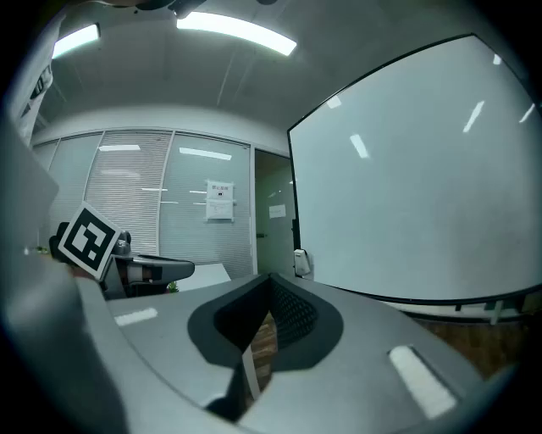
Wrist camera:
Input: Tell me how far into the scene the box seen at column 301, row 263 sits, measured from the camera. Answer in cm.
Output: roughly 54.9cm
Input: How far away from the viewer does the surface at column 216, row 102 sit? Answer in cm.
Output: roughly 150.0cm
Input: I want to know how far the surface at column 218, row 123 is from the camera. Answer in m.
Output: roughly 1.505m
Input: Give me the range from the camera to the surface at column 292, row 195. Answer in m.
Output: roughly 2.087m
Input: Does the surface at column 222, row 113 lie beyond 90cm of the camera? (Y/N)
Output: Y
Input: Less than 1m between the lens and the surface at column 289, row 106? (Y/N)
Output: N
